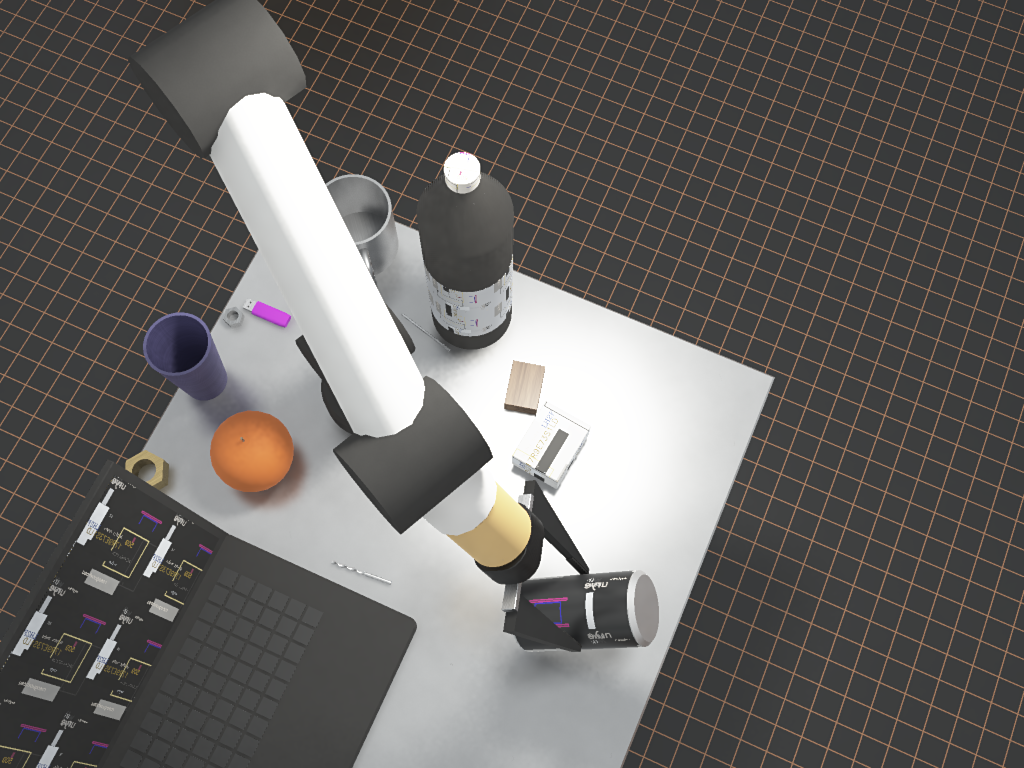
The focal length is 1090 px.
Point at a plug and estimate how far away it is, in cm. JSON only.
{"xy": [267, 312], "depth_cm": 119.6}
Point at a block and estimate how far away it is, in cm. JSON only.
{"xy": [524, 387], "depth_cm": 116.0}
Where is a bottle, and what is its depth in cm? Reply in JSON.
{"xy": [467, 253], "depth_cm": 97.0}
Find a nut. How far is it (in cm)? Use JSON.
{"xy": [232, 312], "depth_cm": 119.9}
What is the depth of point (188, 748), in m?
1.045
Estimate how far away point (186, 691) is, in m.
1.062
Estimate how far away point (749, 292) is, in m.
1.927
